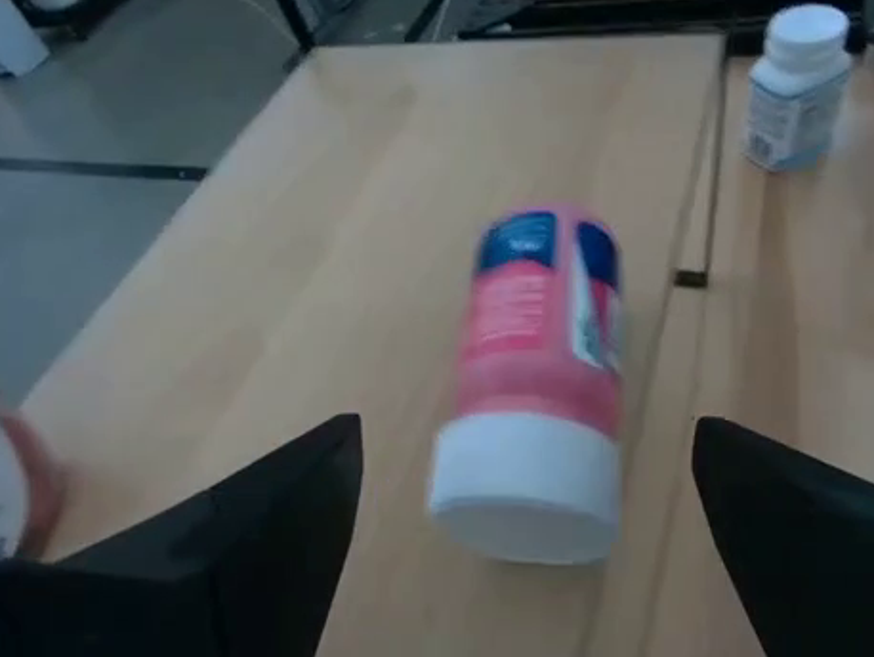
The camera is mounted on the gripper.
Question: To find the pink white-capped bottle at (525, 476) in the image after spotting the white bottle at (800, 71), should I look right or left?
Answer: Left.

Question: Adding atmospheric haze in post, where far objects fade toward gray, which of the pink white-capped bottle at (525, 476) or the white bottle at (800, 71) would fade more toward gray?
Answer: The white bottle.

Question: Camera's view: is rightward or leftward the way to push the pink white-capped bottle at (525, 476) so it ends up touching the white bottle at (800, 71)?
Answer: Rightward.

Question: Sweeping upward from the bottom border of the picture, would the pink white-capped bottle at (525, 476) be reached after the white bottle at (800, 71)?
Answer: No.

